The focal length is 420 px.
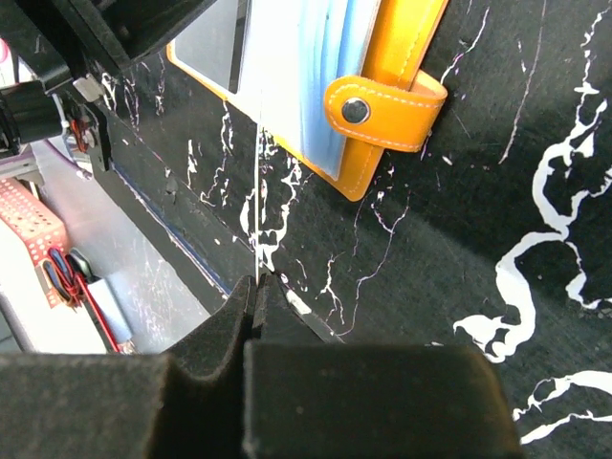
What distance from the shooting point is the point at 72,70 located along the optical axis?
0.13 metres

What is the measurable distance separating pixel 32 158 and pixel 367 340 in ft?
2.50

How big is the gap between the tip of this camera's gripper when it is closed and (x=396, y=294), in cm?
8.2

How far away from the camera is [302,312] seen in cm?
26.9

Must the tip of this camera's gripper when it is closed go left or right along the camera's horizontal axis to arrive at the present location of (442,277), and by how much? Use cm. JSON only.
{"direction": "right", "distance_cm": 7.5}

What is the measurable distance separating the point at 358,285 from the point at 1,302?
2.77 m

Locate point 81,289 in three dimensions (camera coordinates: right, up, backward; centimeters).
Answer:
(-40.1, -10.7, -71.2)

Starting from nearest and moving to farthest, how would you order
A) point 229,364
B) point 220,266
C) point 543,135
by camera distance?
1. point 229,364
2. point 543,135
3. point 220,266

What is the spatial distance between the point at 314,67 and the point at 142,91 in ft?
0.64

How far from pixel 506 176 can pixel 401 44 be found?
5.7 centimetres

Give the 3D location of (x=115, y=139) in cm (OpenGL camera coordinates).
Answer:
(-19.1, 9.0, -40.1)

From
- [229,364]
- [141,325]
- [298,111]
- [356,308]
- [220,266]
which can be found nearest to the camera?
[229,364]

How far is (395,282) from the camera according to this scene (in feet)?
0.66

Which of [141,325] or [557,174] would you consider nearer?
[557,174]

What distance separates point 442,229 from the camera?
0.558 feet

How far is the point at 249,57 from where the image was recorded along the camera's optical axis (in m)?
0.20

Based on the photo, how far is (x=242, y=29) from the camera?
7.61 inches

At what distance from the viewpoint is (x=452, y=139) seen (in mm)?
152

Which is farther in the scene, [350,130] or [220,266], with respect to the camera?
[220,266]

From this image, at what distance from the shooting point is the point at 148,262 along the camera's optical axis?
0.47m

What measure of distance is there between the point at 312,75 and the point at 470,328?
4.92 inches

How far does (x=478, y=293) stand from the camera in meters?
0.17

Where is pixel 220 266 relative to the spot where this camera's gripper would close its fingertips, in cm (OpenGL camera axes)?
(-5.3, -1.1, -18.7)

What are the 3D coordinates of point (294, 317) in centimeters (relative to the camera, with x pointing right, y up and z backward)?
(-0.3, -2.1, -9.8)

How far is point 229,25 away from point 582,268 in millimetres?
179

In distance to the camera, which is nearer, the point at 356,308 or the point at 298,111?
the point at 298,111

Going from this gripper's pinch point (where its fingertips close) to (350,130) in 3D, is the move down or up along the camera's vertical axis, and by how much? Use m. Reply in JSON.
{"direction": "up", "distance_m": 0.054}
